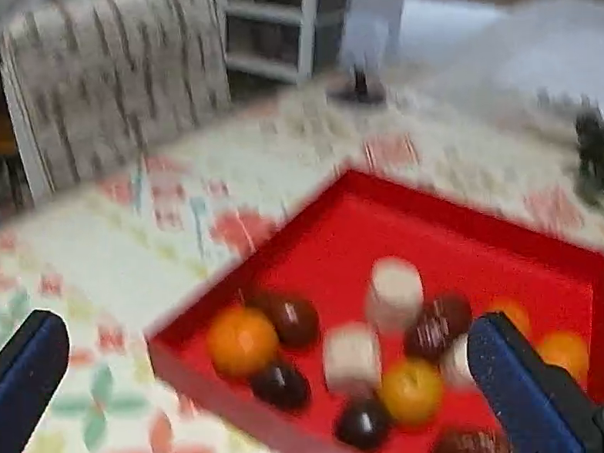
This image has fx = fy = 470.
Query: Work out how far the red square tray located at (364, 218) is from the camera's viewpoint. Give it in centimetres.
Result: 37.8 centimetres
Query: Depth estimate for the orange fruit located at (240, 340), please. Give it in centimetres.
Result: 22.8 centimetres
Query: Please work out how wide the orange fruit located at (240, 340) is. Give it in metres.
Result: 0.036 metres
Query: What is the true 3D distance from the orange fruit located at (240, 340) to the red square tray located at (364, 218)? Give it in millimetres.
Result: 182 millimetres
